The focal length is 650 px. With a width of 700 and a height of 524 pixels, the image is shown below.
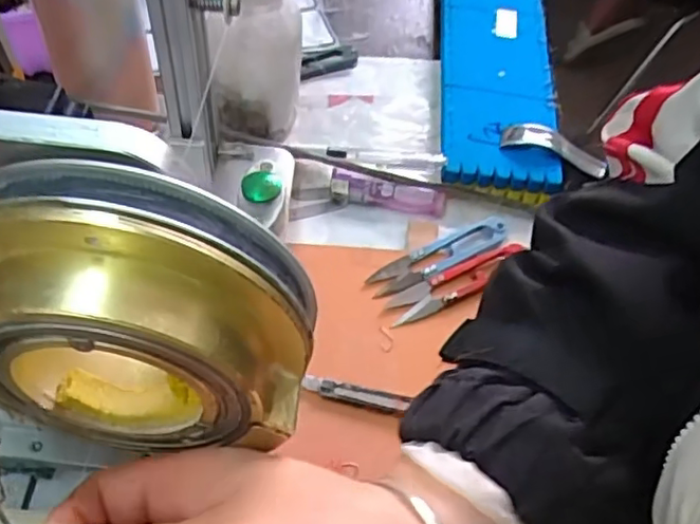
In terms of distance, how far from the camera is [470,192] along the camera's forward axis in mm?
453

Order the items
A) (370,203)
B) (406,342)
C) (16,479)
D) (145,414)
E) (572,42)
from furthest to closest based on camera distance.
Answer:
(572,42)
(370,203)
(406,342)
(16,479)
(145,414)

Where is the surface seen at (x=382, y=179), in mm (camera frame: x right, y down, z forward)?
(21, -55, 452)

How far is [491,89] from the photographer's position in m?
0.497

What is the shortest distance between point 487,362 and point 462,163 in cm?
22.3

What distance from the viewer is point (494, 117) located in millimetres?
476

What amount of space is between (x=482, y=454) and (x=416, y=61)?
0.402m

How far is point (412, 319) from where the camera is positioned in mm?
395

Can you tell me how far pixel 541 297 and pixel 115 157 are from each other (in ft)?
0.555

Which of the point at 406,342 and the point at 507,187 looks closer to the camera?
the point at 406,342

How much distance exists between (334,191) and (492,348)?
0.703 ft

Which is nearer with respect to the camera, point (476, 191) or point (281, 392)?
point (281, 392)

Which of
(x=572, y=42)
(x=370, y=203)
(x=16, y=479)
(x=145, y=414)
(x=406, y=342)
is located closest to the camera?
(x=145, y=414)

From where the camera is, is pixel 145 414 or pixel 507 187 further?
pixel 507 187

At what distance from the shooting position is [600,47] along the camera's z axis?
1.530m

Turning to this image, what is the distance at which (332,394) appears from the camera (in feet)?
1.168

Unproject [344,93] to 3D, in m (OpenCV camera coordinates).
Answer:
(-0.006, -0.128, 0.514)

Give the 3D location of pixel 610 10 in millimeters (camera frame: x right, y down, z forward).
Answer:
(563, -541, 1517)

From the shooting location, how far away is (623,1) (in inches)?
59.20

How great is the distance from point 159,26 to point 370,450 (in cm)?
24.6

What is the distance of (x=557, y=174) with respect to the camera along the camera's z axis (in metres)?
0.451

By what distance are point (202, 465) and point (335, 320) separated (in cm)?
19.2

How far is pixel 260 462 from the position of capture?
8.18 inches
